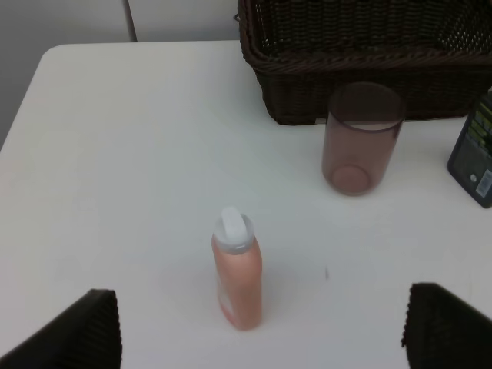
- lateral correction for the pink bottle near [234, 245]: Left.
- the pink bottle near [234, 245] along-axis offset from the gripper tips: 169 mm.
